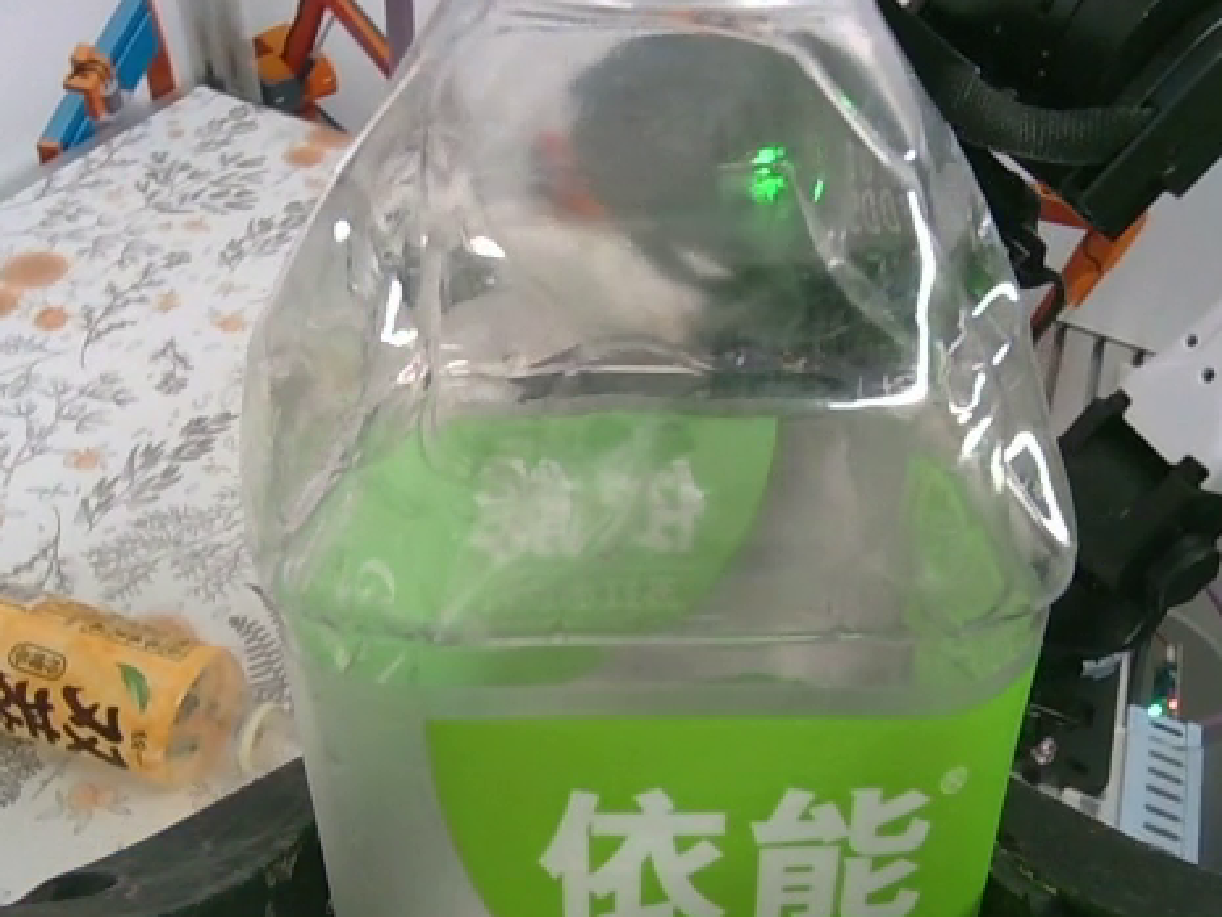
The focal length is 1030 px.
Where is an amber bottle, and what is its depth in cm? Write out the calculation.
Location: (35, 676)
Edges: (10, 735), (53, 597)
Size in pixels = √((53 - 10)² + (735 - 597)²) = 145 px
Actual size ≈ 5.9 cm
Depth = focal length × actual size / size in pixels = 1030 × 5.9 / 145 = 41.9 cm
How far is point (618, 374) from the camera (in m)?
0.07
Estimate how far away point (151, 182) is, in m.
0.75
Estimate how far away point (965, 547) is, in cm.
6.7
